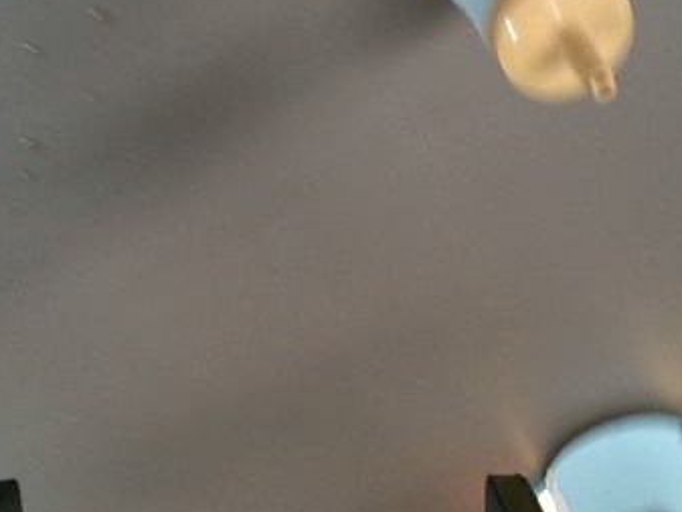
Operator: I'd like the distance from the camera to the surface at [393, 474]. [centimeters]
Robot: 74.0
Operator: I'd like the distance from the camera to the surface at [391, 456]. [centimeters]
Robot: 72.1
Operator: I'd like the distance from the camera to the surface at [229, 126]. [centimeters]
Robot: 48.9
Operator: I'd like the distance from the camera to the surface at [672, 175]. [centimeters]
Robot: 54.9
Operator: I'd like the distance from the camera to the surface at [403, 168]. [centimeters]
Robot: 52.3
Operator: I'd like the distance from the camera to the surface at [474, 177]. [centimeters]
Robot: 53.3
